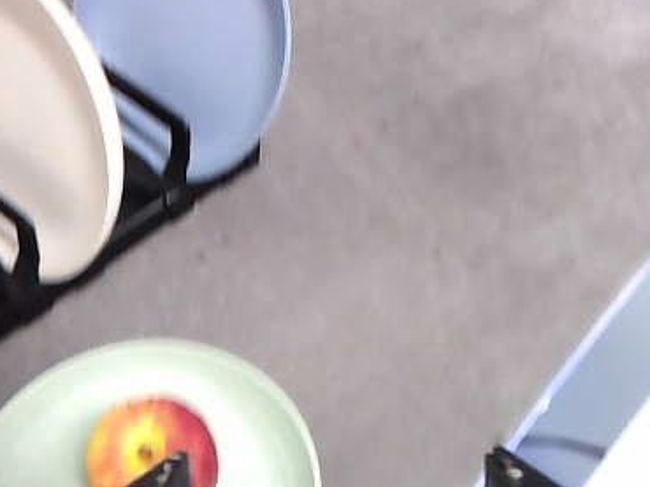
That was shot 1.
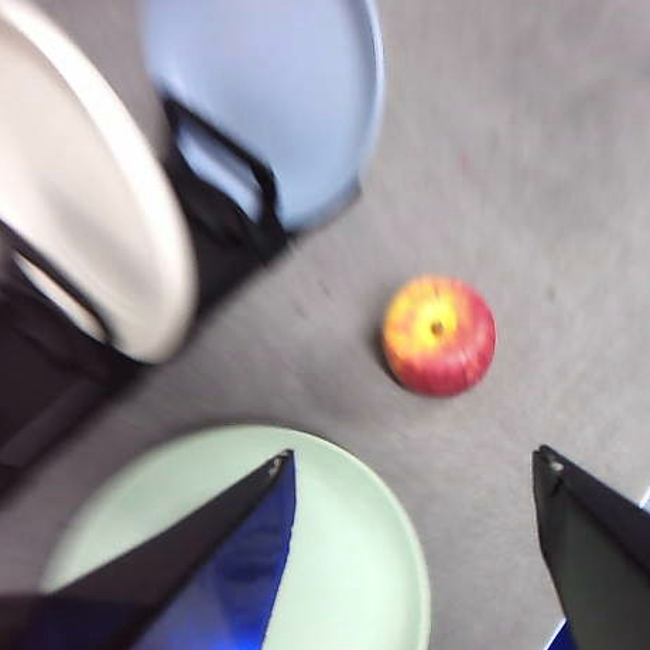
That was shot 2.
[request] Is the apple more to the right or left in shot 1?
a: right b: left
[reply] b
